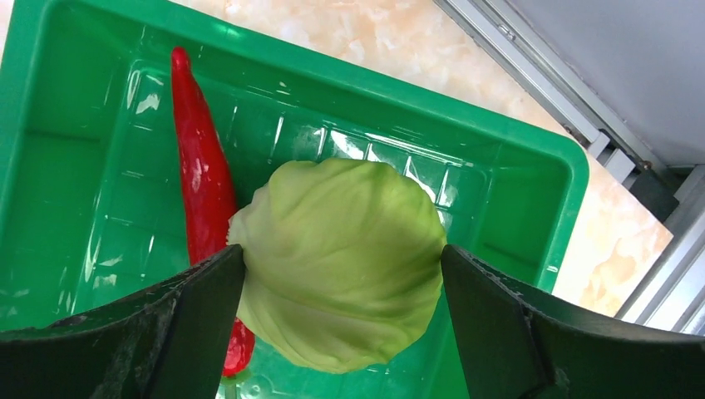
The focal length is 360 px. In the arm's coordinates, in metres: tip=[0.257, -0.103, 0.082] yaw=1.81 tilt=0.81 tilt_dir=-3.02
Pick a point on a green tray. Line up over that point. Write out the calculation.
Green tray: pixel (304, 107)
Going straight down, the gripper lands at: (343, 251)
Gap right in the image ≈ -0.016 m
Gap up in the image ≈ 0.071 m
Image right, in the arm's axes = (cos(yaw), sin(yaw)) = (cos(1.81), sin(1.81)) = (-0.237, 0.972)
Image up, in the arm's axes = (-sin(yaw), cos(yaw)) = (-0.972, -0.237)
Move = gap right × image right + gap up × image up = -0.016 × (-0.237, 0.972) + 0.071 × (-0.972, -0.237) = (-0.065, -0.032) m
Goal = tip + move = (0.257, -0.103) + (-0.065, -0.032) = (0.192, -0.135) m
Length of the move = √((-0.065)² + (-0.032)²) = 0.072 m
Lined up before moving (within 0.02 m)? 0.072 ≥ 0.02, so no
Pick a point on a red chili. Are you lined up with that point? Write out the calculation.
Red chili: pixel (206, 182)
Going straight down, the gripper lands at: (343, 251)
Gap right in the image ≈ -0.062 m
Gap up in the image ≈ 0.028 m
Image right, in the arm's axes = (cos(yaw), sin(yaw)) = (cos(1.81), sin(1.81)) = (-0.237, 0.972)
Image up, in the arm's axes = (-sin(yaw), cos(yaw)) = (-0.972, -0.237)
Move = gap right × image right + gap up × image up = -0.062 × (-0.237, 0.972) + 0.028 × (-0.972, -0.237) = (-0.013, -0.067) m
Goal = tip + move = (0.257, -0.103) + (-0.013, -0.067) = (0.244, -0.170) m
Length of the move = √((-0.013)² + (-0.067)²) = 0.068 m
Lined up (within 0.02 m)? 0.068 ≥ 0.02, so no
